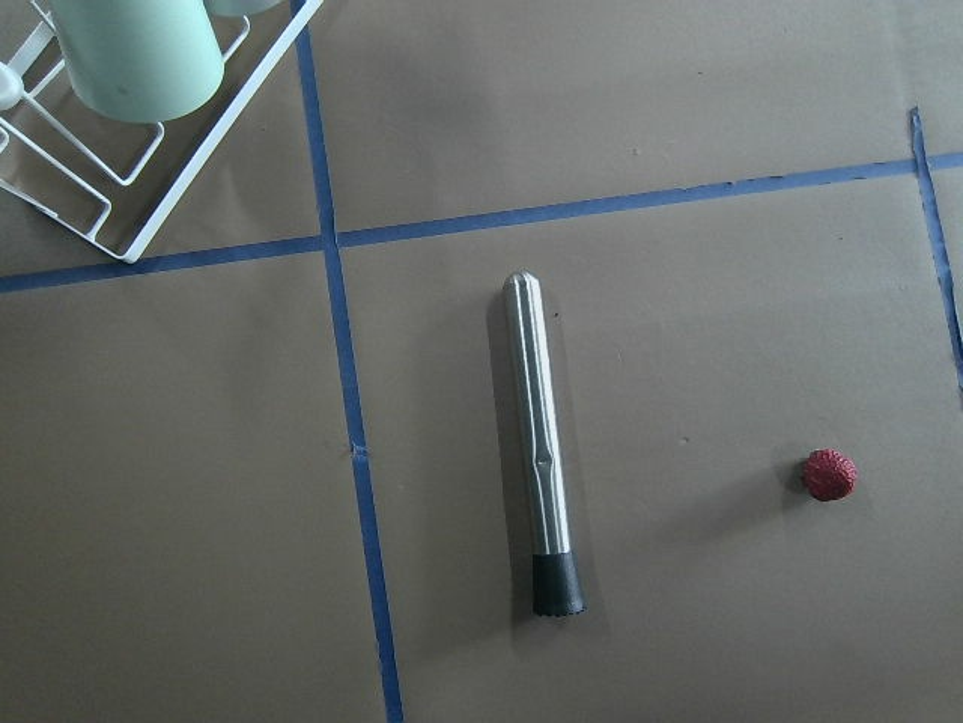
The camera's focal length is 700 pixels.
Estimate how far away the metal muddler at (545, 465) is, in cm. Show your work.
Real size ≈ 20.8 cm
Edges: (527, 271), (560, 616)
Size in the image = √((560 - 527)² + (616 - 271)²) = 347 px
Distance from the camera = focal length × real size / size in the image = 700 × 20.8 / 347 = 42.0 cm
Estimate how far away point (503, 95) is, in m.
0.461
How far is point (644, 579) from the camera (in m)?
0.439
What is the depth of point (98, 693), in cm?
41.2
